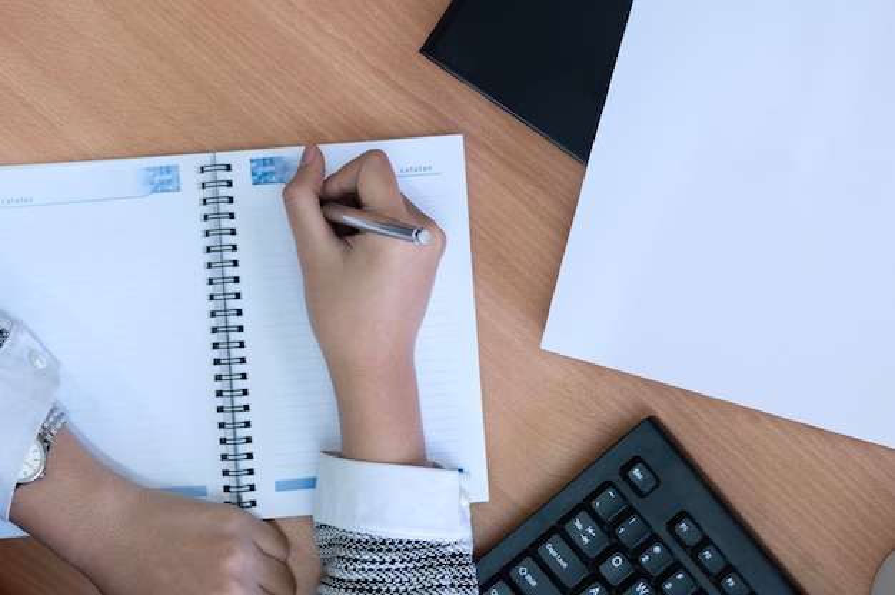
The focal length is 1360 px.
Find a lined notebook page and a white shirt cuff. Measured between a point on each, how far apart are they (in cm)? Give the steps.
Lined notebook page: pixel (295, 345), depth ≈ 76.9 cm
White shirt cuff: pixel (392, 499), depth ≈ 72.6 cm
Difference in the image plane ≈ 9.9 cm
Depth difference = 76.9 - 72.6 = 4.3 cm
Distance = sqrt(difference in the image plane^2 + depth difference^2) = sqrt(9.9^2 + 4.3^2) = 10.8 cm
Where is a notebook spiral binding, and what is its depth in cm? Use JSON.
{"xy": [228, 338], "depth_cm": 76.6}
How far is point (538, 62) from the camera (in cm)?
75.8
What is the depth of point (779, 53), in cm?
74.1
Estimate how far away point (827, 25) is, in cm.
73.7
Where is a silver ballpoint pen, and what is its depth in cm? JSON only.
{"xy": [375, 223], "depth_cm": 71.8}
